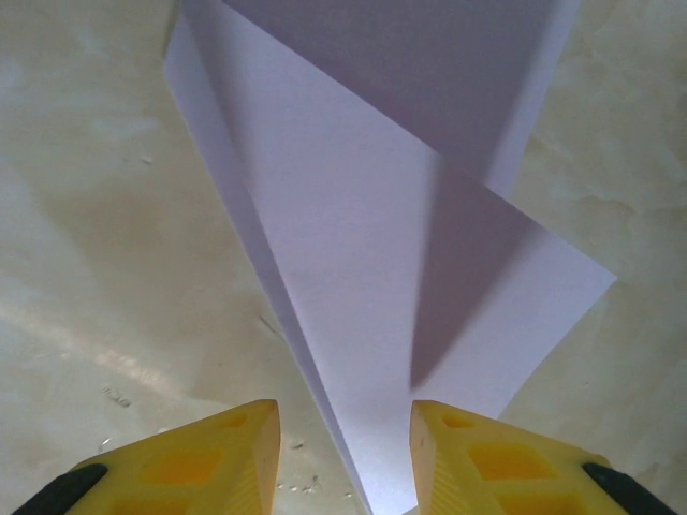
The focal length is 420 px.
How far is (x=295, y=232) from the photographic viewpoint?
114 mm

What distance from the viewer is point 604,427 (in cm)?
13.7

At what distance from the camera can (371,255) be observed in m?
0.12

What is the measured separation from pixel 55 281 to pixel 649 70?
17.6cm

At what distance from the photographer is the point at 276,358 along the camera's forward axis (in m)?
0.12

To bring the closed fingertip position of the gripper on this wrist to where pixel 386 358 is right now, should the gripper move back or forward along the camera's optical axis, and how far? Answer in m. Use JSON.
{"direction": "forward", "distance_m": 0.029}

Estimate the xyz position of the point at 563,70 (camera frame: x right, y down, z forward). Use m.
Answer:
(0.063, -0.055, 0.121)

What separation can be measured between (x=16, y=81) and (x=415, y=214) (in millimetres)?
103

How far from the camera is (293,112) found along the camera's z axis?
11.0cm

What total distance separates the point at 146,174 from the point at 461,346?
99mm

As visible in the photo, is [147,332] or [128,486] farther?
[147,332]

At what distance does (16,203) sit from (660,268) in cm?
18.4

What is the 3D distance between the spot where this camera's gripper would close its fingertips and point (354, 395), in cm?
2.8

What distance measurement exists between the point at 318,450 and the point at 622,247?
111mm

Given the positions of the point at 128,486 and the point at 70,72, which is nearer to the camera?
the point at 128,486

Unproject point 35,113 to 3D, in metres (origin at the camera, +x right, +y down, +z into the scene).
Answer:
(-0.072, -0.035, 0.098)

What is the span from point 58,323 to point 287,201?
2.55 inches

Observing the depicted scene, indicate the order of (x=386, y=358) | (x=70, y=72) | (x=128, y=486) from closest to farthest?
(x=128, y=486)
(x=70, y=72)
(x=386, y=358)

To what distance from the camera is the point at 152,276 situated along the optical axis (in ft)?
0.35

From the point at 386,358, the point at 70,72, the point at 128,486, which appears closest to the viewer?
the point at 128,486

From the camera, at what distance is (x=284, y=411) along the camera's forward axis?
0.385 ft

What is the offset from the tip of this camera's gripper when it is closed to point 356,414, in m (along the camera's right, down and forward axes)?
(0.003, 0.009, 0.029)

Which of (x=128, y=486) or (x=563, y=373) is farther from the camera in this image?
(x=563, y=373)

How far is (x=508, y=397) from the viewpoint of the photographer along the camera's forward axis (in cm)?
13.0

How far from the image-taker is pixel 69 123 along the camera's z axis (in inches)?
3.93

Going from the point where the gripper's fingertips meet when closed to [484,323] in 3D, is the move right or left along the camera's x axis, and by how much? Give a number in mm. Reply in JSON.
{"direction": "right", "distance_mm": 42}

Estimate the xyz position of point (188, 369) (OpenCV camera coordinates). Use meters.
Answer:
(-0.041, 0.028, 0.111)
